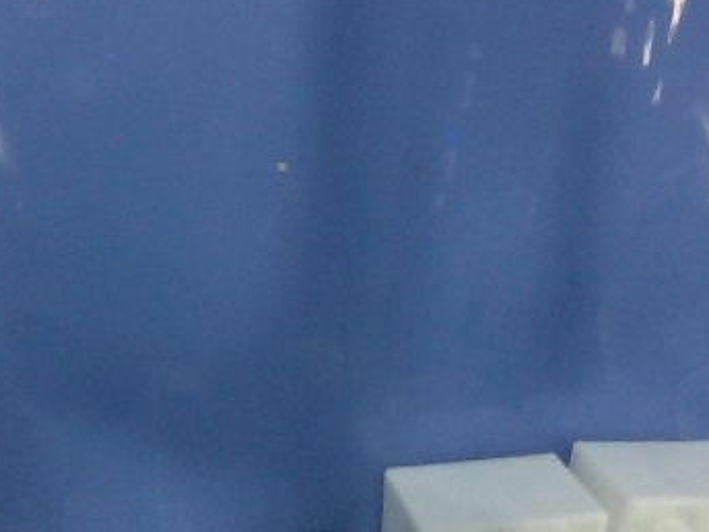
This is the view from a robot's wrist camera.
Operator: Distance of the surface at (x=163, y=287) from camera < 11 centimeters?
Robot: nope
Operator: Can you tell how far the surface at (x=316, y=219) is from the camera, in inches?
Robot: 5.8
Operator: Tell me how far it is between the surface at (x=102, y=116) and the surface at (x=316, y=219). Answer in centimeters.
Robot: 3.6
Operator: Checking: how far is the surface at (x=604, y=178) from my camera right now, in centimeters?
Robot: 15.9
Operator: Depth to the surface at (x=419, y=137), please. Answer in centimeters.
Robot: 14.8
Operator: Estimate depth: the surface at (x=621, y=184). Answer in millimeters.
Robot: 160
